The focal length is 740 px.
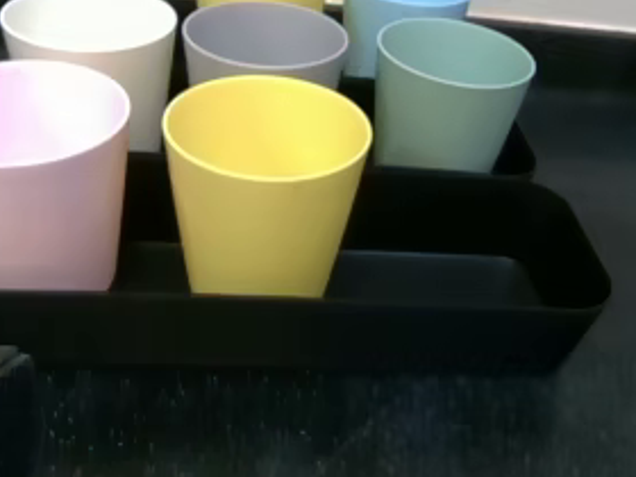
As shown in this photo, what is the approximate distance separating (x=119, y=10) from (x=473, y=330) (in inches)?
8.88

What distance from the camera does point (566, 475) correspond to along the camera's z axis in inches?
10.72

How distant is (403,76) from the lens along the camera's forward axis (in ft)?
1.104

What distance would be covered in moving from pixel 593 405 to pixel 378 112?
0.170 m

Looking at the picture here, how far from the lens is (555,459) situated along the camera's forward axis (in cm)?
27.7

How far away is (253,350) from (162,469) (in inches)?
2.12

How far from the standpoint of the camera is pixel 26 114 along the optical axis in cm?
29.2

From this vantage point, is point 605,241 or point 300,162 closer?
point 300,162

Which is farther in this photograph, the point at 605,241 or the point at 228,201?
the point at 605,241

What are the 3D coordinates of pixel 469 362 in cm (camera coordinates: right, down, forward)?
(6.1, 5.0, 30.0)

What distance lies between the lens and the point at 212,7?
36.1 centimetres

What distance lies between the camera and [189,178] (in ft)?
0.847

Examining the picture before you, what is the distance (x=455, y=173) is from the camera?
33.5 cm

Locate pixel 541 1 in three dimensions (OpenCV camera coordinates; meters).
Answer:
(0.157, -0.167, 0.498)

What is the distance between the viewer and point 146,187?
0.334 metres

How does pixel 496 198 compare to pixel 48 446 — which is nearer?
pixel 48 446

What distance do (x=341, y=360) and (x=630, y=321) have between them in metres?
0.144
